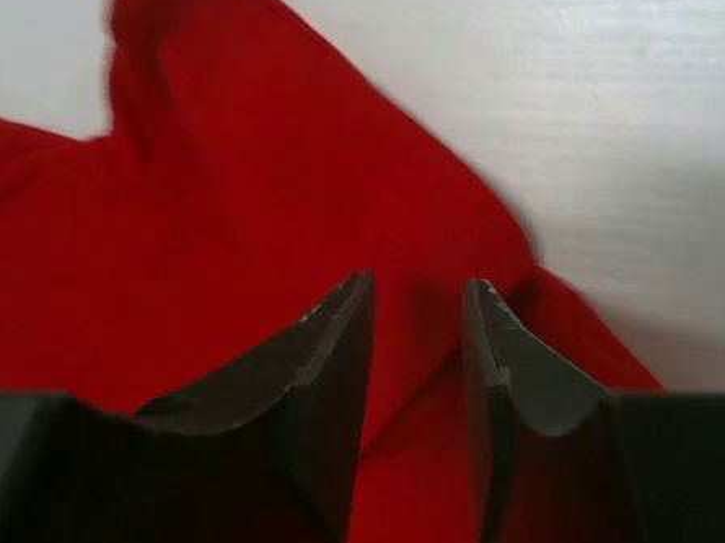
- Should the end effector go left or right so it's aligned with the red cloth at pixel (106, 268)?
- left
- What forward distance along the approach axis separates the fingertips from the red cloth at pixel (106, 268)?
- roughly 2.5 inches
